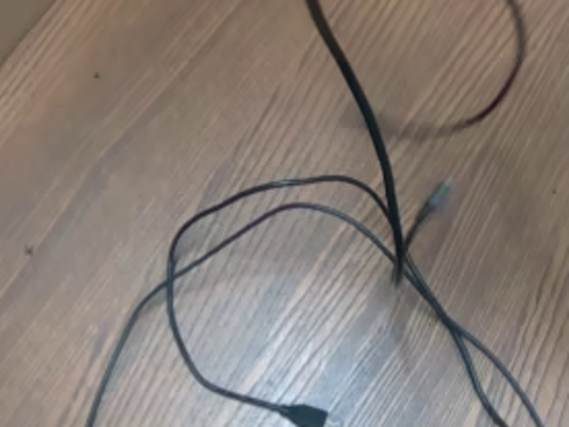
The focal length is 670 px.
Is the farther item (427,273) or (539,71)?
(539,71)

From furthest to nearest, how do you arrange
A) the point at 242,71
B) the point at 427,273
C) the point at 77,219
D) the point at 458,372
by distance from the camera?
the point at 242,71 → the point at 77,219 → the point at 427,273 → the point at 458,372

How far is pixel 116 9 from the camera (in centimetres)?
68.7

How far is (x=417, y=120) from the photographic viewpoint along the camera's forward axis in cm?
60.8

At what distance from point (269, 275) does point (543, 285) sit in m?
0.23

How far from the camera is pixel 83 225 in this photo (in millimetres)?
594

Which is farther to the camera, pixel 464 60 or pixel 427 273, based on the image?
pixel 464 60

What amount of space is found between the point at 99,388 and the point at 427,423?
0.854ft

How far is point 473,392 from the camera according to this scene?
51.0cm

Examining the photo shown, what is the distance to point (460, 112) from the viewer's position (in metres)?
0.61

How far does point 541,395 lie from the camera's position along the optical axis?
1.655 feet

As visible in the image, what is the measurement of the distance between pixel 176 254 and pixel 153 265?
0.069ft

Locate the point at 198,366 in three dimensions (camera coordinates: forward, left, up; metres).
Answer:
(0.536, 0.068, -0.123)

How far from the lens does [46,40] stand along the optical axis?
67.9 centimetres

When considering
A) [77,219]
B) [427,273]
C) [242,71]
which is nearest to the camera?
[427,273]

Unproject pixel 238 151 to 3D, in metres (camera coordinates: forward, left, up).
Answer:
(0.610, 0.041, 0.055)

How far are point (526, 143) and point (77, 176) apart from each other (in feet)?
1.33

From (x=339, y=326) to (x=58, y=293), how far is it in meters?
0.24

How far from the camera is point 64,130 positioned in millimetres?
635

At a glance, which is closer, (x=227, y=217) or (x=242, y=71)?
(x=227, y=217)

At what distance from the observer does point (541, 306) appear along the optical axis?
1.744 ft

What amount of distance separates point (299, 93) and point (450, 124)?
14.1cm

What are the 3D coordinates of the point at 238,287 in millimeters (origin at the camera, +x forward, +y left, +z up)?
(559, 38, -62)
